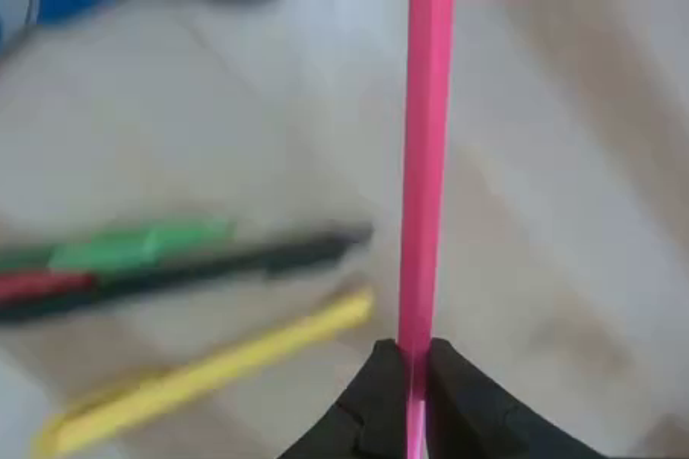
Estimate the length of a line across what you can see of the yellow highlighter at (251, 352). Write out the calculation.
Physical size ≈ 14.1 cm
Opposite edges: (35, 443), (373, 302)
Size in pixels = √((373 - 35)² + (443 - 302)²) = 366 px
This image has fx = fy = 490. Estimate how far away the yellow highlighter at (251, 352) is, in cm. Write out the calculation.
Depth = focal length × physical size / size in pixels = 490 × 14.1 / 366 = 18.9 cm
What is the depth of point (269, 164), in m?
0.181
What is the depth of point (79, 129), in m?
0.169
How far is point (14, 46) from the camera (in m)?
0.158
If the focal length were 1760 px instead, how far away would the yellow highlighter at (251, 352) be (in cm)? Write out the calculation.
Depth = focal length × physical size / size in pixels = 1760 × 14.1 / 366 = 67.8 cm
